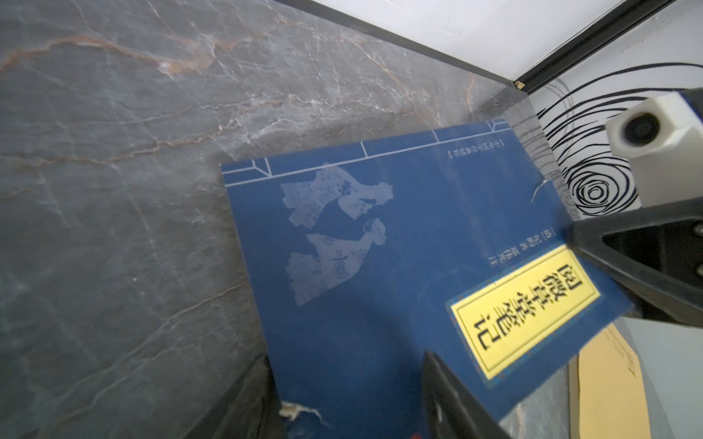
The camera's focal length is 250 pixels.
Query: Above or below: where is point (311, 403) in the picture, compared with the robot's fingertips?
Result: below
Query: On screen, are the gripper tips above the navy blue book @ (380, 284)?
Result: nope
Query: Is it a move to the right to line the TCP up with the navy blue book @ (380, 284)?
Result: yep
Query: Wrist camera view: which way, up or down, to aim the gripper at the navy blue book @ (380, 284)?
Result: up
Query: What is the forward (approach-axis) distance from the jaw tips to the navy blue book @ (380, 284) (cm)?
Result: 2.2 cm
